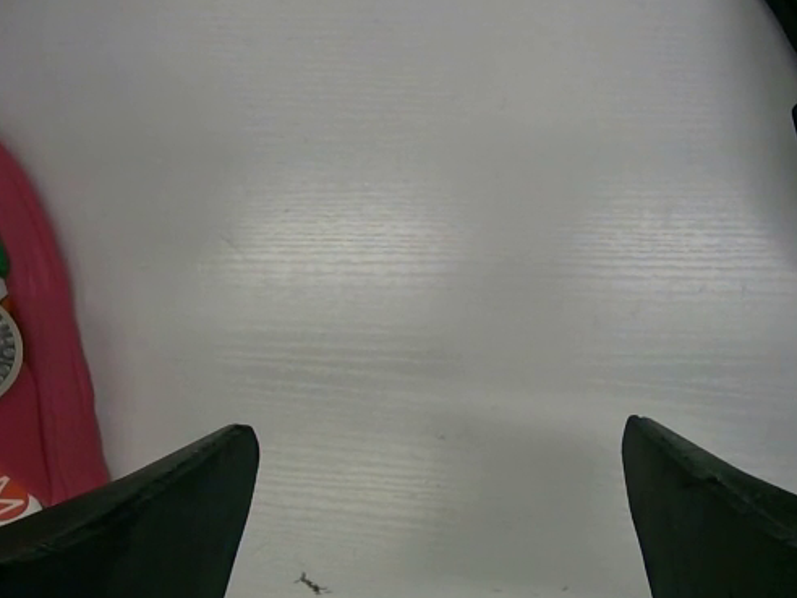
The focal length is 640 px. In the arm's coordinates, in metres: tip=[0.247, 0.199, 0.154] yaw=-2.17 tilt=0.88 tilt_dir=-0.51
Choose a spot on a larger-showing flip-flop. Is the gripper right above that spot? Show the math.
Larger-showing flip-flop: pixel (15, 391)
Going straight down, the gripper lands at: (481, 398)
Gap right in the picture ≈ -0.181 m
Gap up in the picture ≈ 0.006 m
Picture right, in the arm's axes = (cos(yaw), sin(yaw)) = (cos(-2.17), sin(-2.17)) = (-0.564, -0.826)
Picture up, in the arm's axes = (-sin(yaw), cos(yaw)) = (0.826, -0.564)
Move = gap right × picture right + gap up × picture up = -0.181 × (-0.564, -0.826) + 0.006 × (0.826, -0.564) = (0.107, 0.146) m
New position = tip + move = (0.247, 0.199) + (0.107, 0.146) = (0.354, 0.345) m
Length of the move = √(0.107² + 0.146²) = 0.181 m
Lined up (within 0.02 m)? 0.181 ≥ 0.02, so no
